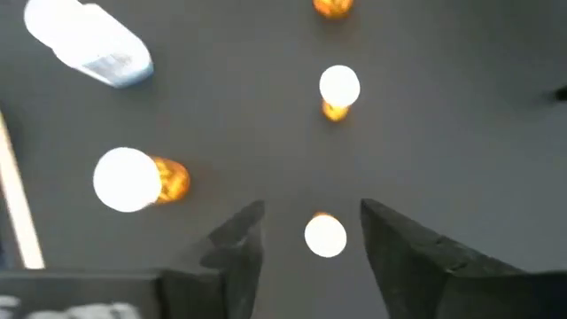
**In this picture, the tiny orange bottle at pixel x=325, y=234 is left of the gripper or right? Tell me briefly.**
Right.

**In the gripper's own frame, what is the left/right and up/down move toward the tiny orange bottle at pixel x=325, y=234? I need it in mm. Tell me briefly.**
The gripper should go 17 mm right and 62 mm down.

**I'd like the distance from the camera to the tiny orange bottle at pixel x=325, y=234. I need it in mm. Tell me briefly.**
It's roughly 199 mm from the lens.

